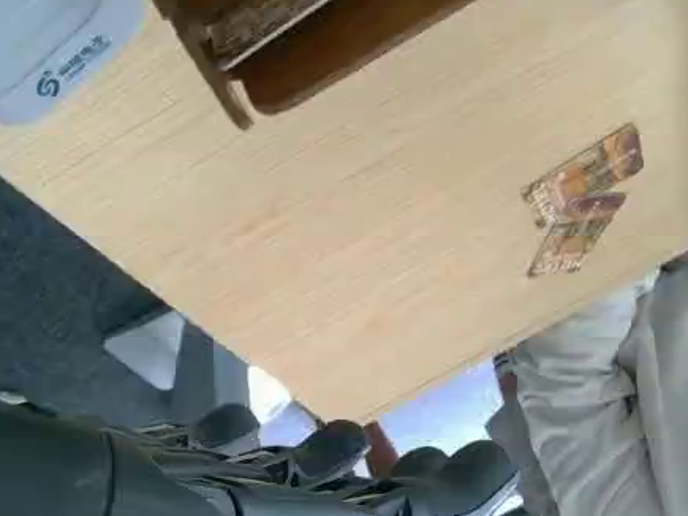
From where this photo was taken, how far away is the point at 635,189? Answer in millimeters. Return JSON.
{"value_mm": 524}
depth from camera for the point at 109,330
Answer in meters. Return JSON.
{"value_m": 1.536}
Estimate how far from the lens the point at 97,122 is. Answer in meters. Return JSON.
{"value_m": 0.329}
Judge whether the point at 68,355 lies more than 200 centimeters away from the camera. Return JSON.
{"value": false}
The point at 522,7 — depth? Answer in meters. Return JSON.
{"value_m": 0.364}
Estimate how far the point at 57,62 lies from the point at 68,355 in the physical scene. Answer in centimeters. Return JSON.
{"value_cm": 141.0}
